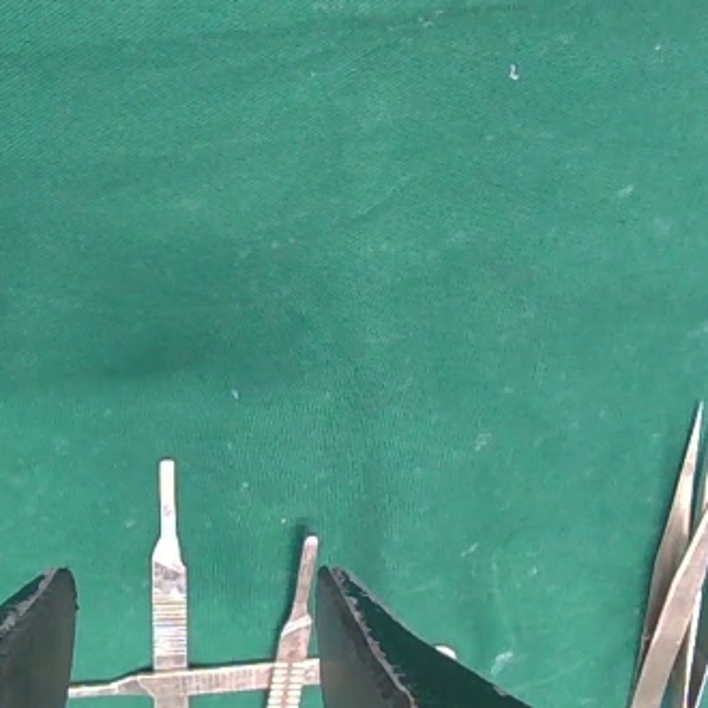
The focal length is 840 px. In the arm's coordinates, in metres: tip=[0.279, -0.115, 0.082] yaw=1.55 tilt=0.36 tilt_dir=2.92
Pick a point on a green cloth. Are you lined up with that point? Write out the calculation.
Green cloth: at (393, 224)
Going straight down, the gripper lands at: (187, 414)
Error right in the image ≈ 0.047 m
Error up in the image ≈ 0.047 m
Image right, in the arm's axes = (cos(yaw), sin(yaw)) = (cos(1.55), sin(1.55)) = (0.021, 1.000)
Image up, in the arm's axes = (-sin(yaw), cos(yaw)) = (-1.000, 0.021)
Move = error right · image right + error up · image up = 0.047 · (0.021, 1.000) + 0.047 · (-1.000, 0.021) = (-0.046, 0.048) m
New position = tip + move = (0.279, -0.115) + (-0.046, 0.048) = (0.233, -0.067) m
Distance to move = √((-0.046)² + 0.048²) = 0.066 m
Lined up (within 0.02 m)? 0.066 ≥ 0.02, so no
